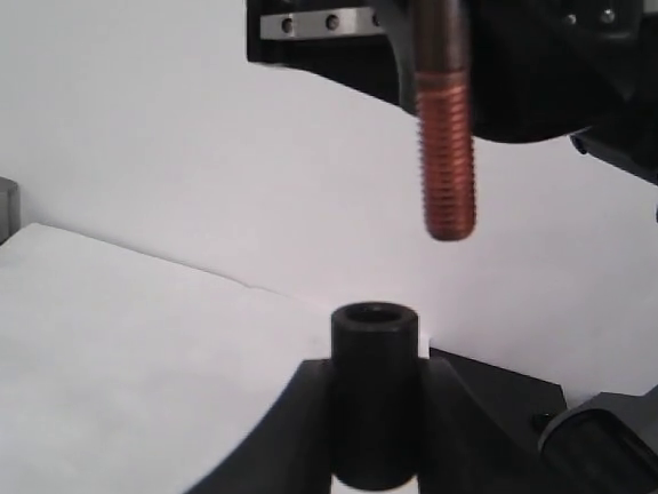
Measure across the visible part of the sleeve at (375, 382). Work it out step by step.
Real span ≈ 3.6 cm
Endpoints: (374, 491), (377, 302)
Span in pixels = √((377 - 374)² + (491 - 302)²) = 189 px
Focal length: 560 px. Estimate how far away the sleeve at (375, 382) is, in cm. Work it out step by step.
Distance = focal length × real span / span in pixels = 560 × 3.6 / 189 = 10.7 cm
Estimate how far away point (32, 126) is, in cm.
72.0
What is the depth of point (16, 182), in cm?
76.0
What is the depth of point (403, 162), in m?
0.665
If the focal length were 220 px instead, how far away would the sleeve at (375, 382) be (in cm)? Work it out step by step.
Distance = focal length × real span / span in pixels = 220 × 3.6 / 189 = 4.2 cm
